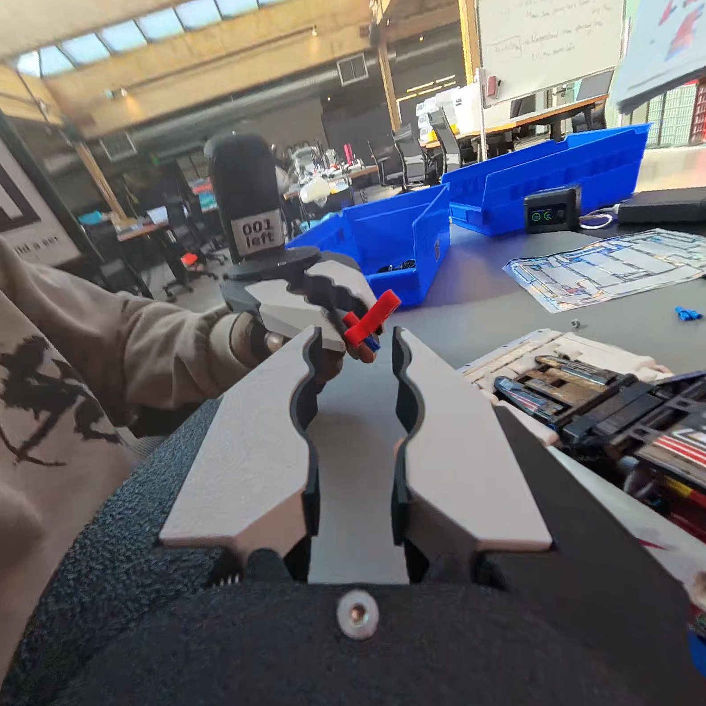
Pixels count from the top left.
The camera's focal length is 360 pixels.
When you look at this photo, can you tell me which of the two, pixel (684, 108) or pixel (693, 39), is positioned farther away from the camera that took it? pixel (684, 108)
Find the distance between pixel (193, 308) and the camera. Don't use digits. three hundred seventy-three centimetres
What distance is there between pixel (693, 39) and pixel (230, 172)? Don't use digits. thirty-three centimetres
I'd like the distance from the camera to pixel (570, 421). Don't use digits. seventeen centimetres
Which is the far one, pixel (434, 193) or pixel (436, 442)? pixel (434, 193)
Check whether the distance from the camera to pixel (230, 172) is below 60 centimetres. yes
